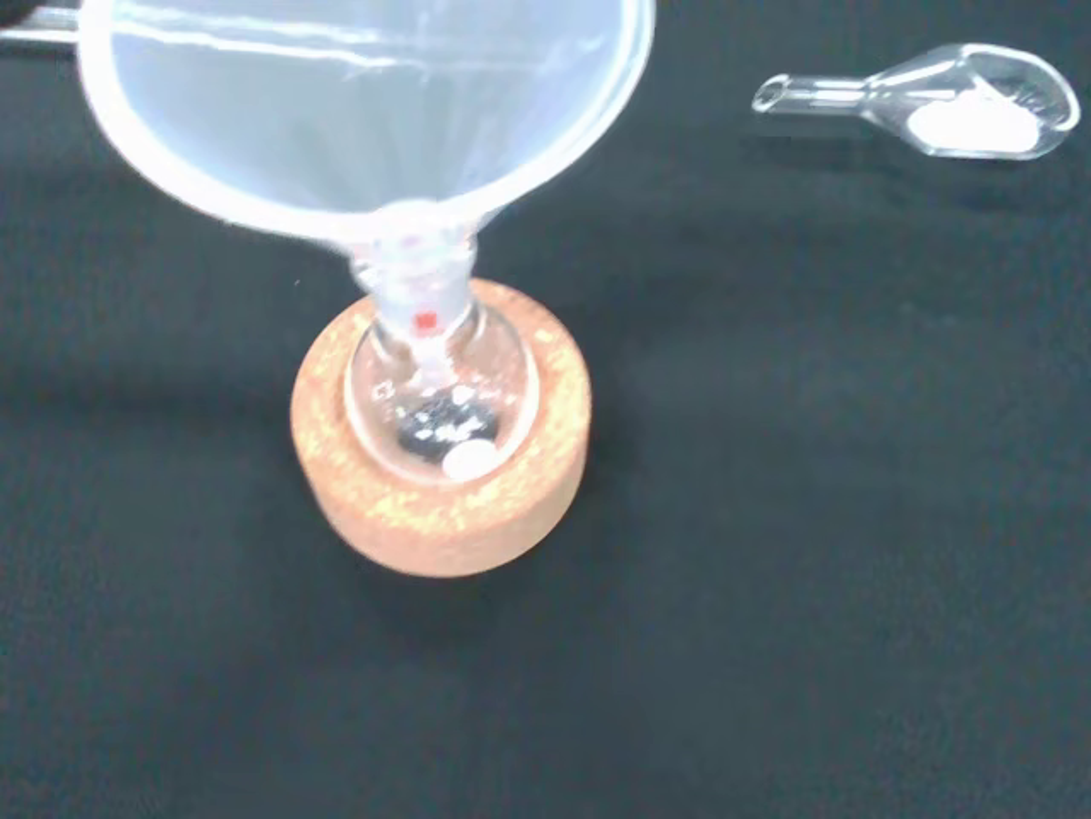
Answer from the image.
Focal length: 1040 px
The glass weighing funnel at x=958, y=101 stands two centimetres high.
